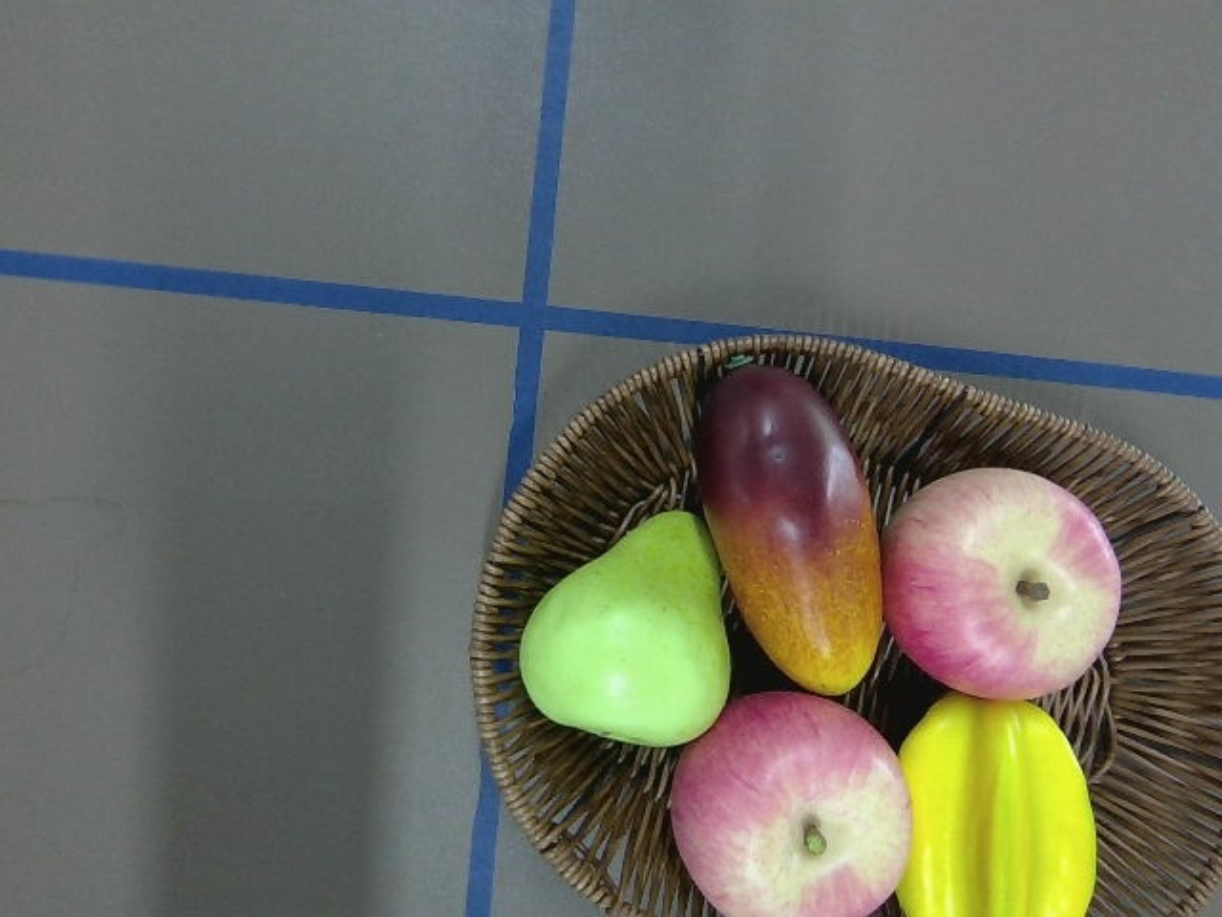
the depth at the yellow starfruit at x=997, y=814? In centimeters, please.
roughly 31.2 centimeters

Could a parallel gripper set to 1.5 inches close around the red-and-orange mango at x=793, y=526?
no

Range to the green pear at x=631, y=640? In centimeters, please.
roughly 29.8 centimeters

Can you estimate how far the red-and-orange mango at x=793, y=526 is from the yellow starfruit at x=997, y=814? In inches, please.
roughly 5.1 inches

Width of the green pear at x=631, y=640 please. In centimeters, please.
roughly 7.1 centimeters

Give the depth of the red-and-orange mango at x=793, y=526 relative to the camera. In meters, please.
roughly 0.299 meters

